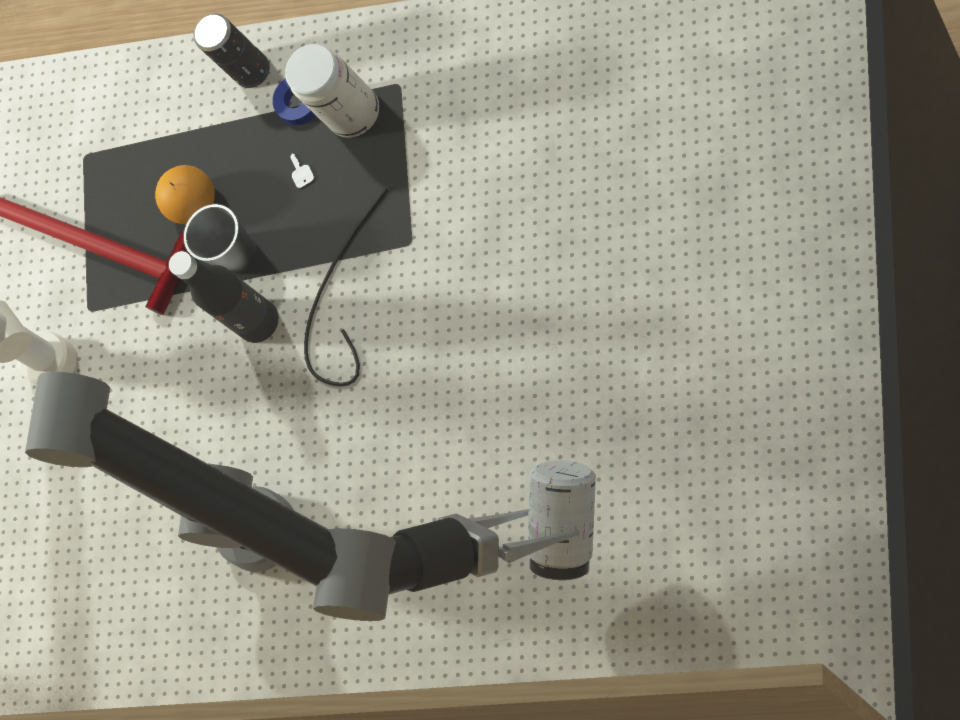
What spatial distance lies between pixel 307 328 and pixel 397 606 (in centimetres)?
39.5

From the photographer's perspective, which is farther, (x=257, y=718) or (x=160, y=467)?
(x=160, y=467)

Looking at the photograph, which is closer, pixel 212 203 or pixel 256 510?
pixel 256 510

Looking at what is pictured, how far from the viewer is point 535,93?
3434mm

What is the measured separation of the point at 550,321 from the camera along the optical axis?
333.0cm

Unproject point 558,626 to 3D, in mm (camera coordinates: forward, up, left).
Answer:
(3207, -320, -94)

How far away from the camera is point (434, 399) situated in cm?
335.3

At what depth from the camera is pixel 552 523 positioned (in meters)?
3.069

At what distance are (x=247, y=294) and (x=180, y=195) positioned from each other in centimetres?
19.8

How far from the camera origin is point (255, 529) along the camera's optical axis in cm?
289.6

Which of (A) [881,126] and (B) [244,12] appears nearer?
(A) [881,126]

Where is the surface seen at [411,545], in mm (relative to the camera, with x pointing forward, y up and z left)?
(2950, -205, 76)

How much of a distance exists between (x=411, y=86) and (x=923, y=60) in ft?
2.177

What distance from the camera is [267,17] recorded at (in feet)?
14.767

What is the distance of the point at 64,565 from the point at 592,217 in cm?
82.1

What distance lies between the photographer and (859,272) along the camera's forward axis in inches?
126.38

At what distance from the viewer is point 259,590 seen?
3.357m

